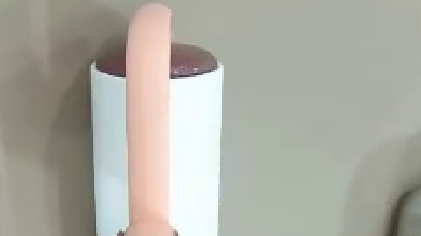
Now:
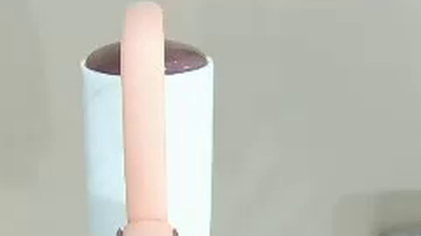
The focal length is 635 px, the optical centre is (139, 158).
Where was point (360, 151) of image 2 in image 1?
[397, 81]
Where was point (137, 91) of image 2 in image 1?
moved
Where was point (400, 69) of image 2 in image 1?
out of view
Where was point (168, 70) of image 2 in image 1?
moved
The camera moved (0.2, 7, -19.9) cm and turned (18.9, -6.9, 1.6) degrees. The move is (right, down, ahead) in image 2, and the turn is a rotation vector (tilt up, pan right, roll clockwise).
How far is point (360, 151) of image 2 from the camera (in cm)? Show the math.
In image 1: (397, 81)
Lens distortion: too large to triangulate
Depth by eye ≈ 52.7 cm
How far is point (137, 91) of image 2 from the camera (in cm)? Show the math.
In image 1: it moved, so can't triangulate
Depth by eye ≈ 15.8 cm
